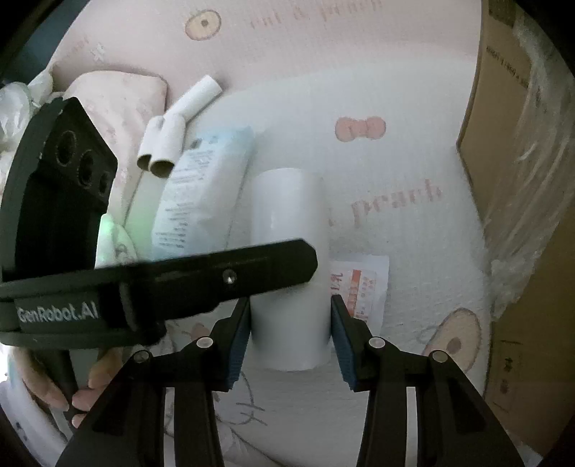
Is it the case that the point at column 289, row 386 lies farther from the camera than the point at column 137, row 87?
=> no
how far is it the point at column 385, row 130 to the point at column 289, row 386
Give it in millimetres. Just the number.
=> 314
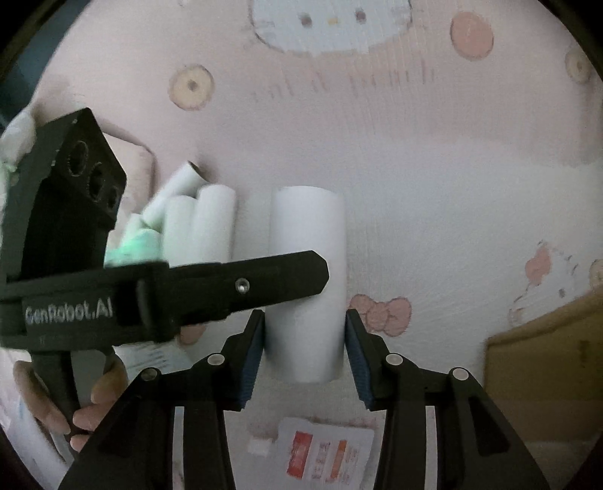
Is it the case that the point at column 324, row 106 lies farther from the camera than the point at column 453, row 251?
=> yes
how far is it the point at column 342, row 114 to the point at column 324, row 106
Give it in millimetres. Just the number.
=> 23
